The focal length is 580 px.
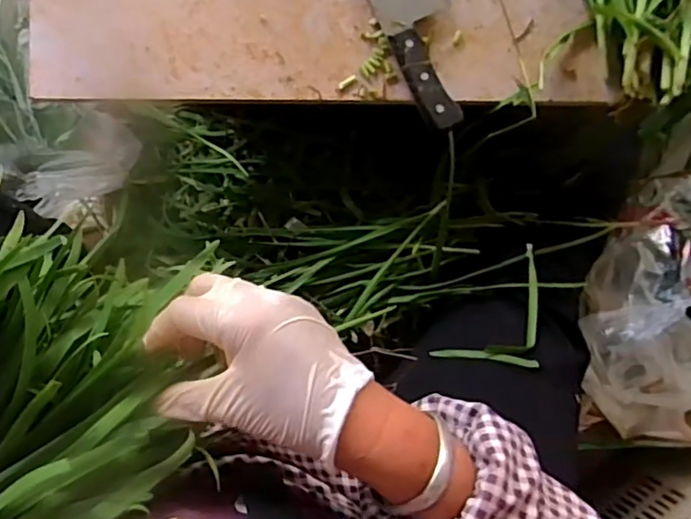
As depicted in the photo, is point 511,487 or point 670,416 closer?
point 511,487

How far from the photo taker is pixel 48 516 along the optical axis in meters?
0.285

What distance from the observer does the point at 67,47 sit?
0.504 meters

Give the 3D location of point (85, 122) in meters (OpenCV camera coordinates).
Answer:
(-0.306, -0.160, 0.632)

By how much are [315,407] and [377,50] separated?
0.370 meters

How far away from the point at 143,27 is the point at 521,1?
35.1cm

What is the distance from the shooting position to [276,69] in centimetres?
53.3

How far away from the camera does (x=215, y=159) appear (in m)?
0.735

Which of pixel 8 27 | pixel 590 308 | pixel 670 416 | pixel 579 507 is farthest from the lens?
pixel 670 416

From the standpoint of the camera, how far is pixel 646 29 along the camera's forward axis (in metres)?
0.526

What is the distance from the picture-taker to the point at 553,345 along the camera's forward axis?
583mm

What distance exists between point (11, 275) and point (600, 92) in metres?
0.529

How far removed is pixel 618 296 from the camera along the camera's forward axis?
2.353ft

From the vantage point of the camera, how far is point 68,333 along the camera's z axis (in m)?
0.314

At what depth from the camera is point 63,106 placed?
0.596m

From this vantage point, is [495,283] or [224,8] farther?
[495,283]

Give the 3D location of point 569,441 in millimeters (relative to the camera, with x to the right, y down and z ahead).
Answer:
(199, 167, 575)

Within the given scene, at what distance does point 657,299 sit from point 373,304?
29.2 cm

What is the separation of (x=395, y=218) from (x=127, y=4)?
1.093 feet

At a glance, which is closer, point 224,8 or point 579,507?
point 579,507

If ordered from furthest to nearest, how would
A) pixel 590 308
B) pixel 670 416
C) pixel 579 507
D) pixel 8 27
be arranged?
pixel 670 416
pixel 590 308
pixel 8 27
pixel 579 507

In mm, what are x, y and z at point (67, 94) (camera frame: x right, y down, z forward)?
(-263, -156, 506)

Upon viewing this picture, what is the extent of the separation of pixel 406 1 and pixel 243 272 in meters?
0.307
